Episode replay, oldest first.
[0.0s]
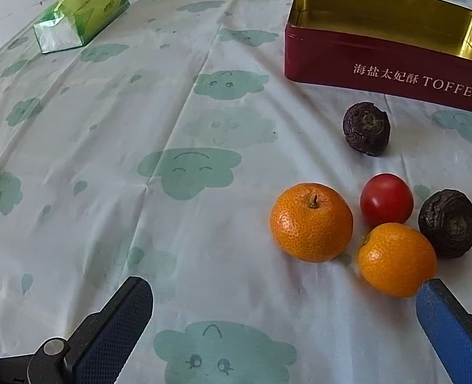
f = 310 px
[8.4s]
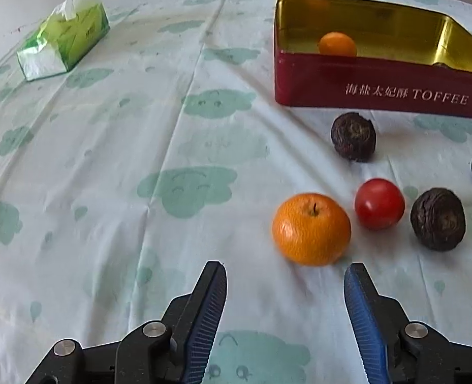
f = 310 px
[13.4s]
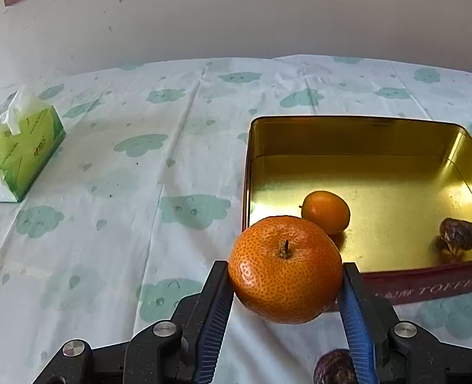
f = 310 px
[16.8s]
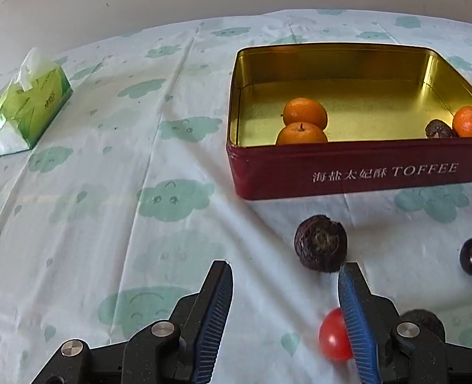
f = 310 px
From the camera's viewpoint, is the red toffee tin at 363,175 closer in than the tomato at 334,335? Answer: No.
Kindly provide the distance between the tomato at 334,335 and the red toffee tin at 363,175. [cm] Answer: Approx. 12.2cm.
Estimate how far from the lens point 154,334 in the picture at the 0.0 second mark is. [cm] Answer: Approx. 14.6cm.
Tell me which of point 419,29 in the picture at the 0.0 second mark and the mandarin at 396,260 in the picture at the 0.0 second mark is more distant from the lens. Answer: Point 419,29 in the picture at the 0.0 second mark.
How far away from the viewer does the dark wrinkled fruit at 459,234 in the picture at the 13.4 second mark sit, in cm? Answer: Approx. 20.7cm.
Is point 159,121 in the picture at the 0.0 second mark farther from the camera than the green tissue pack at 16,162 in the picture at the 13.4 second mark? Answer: No.
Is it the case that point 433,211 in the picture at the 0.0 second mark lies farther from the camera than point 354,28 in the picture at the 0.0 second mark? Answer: No.
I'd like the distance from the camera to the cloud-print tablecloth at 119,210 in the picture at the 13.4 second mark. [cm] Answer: Approx. 29.3cm.
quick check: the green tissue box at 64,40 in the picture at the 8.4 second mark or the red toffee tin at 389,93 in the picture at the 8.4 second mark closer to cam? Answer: The red toffee tin.
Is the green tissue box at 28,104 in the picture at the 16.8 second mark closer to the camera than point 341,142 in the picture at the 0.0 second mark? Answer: No.
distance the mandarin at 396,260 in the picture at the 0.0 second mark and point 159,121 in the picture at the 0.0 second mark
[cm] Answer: Approx. 19.8cm.
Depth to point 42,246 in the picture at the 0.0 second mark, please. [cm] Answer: Approx. 18.2cm.
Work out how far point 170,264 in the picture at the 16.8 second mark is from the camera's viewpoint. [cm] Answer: Approx. 21.4cm.
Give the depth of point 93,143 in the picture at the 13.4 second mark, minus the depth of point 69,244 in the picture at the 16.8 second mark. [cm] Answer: 14.7cm.
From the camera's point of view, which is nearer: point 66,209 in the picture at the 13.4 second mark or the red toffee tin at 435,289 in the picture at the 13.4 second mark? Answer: The red toffee tin at 435,289 in the picture at the 13.4 second mark.
